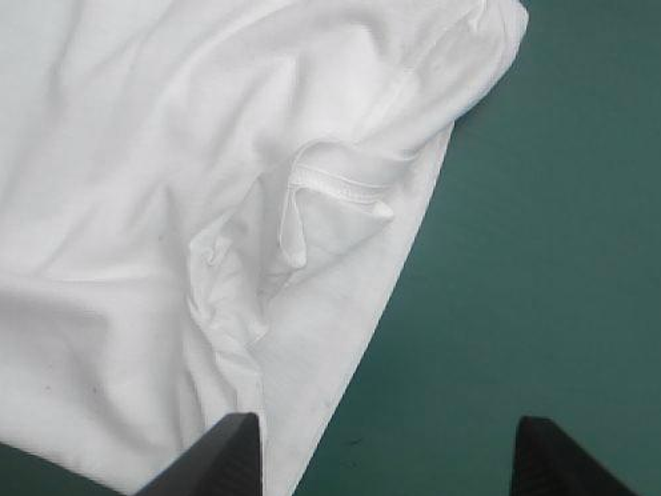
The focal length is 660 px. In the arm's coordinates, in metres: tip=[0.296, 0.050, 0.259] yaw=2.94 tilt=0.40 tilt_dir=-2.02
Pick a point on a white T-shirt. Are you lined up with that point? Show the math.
White T-shirt: at (193, 179)
Going straight down, the gripper lands at: (342, 370)
Error right in the picture ≈ -0.066 m
Error up in the picture ≈ 0.082 m
Picture right, in the arm's axes = (cos(yaw), sin(yaw)) = (cos(2.94), sin(2.94)) = (-0.980, 0.200)
Picture up, in the arm's axes = (-sin(yaw), cos(yaw)) = (-0.200, -0.980)
Move = error right × picture right + error up × picture up = -0.066 × (-0.980, 0.200) + 0.082 × (-0.200, -0.980) = (0.048, -0.094) m
Goal = tip + move = (0.296, 0.050) + (0.048, -0.094) = (0.344, -0.044) m
Distance to move = √(0.048² + (-0.094)²) = 0.106 m
Lined up (within 0.02 m)? 0.106 ≥ 0.02, so no
